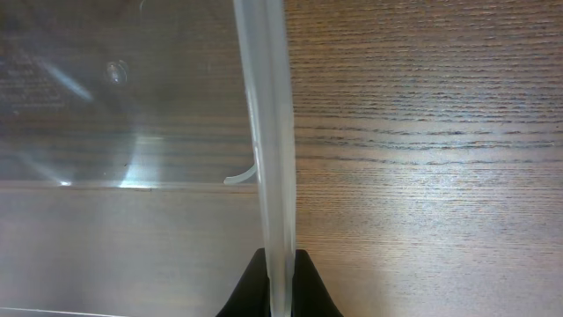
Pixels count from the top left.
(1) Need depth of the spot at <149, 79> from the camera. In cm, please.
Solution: 15.7 centimetres
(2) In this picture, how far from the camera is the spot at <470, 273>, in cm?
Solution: 22.0 centimetres
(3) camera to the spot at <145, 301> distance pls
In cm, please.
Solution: 29.5 centimetres
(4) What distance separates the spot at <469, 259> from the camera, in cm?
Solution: 21.1 centimetres
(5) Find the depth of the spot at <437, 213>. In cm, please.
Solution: 19.0 centimetres
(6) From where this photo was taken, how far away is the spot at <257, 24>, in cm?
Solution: 13.5 centimetres
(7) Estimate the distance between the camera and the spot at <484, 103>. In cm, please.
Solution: 14.6 centimetres
